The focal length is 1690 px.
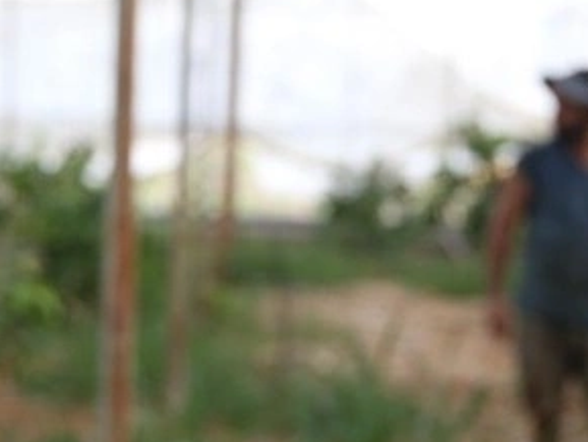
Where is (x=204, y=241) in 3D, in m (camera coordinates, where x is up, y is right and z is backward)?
(-0.11, -0.46, -8.73)

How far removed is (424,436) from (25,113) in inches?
440

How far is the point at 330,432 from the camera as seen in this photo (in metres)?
4.88

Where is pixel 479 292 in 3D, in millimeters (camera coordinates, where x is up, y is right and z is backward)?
(-430, 1116, -10312)

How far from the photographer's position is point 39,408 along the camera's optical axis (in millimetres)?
6535

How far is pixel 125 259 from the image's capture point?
4.33 meters

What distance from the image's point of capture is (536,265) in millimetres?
5158

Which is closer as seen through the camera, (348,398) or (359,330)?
(348,398)

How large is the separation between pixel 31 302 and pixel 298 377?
1739 mm

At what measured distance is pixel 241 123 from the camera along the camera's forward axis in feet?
50.6

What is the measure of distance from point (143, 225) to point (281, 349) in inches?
98.3

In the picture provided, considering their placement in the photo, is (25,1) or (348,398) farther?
(25,1)

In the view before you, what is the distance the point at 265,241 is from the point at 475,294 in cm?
168

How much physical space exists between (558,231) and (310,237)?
26.2ft

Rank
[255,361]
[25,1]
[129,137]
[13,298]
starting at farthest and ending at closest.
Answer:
[25,1]
[255,361]
[13,298]
[129,137]

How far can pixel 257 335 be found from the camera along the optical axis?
26.5ft

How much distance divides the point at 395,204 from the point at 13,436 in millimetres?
6975

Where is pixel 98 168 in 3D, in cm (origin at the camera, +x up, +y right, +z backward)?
(42, -153, -1325)

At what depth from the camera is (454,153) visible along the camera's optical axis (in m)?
13.1

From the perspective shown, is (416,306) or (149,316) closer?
(149,316)

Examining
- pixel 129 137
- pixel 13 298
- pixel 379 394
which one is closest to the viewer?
pixel 129 137

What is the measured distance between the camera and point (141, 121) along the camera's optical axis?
15581 millimetres

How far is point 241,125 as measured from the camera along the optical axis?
50.6 feet
